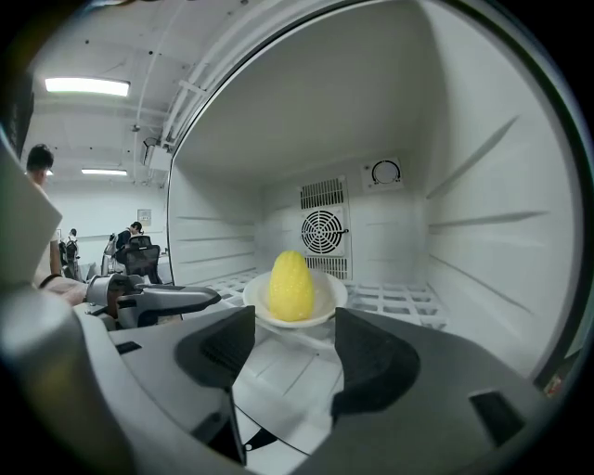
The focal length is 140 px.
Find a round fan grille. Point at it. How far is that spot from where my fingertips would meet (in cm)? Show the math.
Where the fingertips would meet: pixel (283, 304), depth ≈ 10.7 cm
Round fan grille: pixel (322, 231), depth ≈ 25.5 cm
Ahead = object depth − fingertip depth = 25.5 − 10.7 = 14.8 cm
Right of the fingertips ≈ 6.3 cm
Down from the fingertips ≈ -6.5 cm
Straight-line distance = √(ahead² + right² + down²) = √(14.8² + 6.3² + (-6.5)²) = 17.3 cm
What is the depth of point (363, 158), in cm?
20.8
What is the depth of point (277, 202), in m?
0.320
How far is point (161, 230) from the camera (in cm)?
186.9
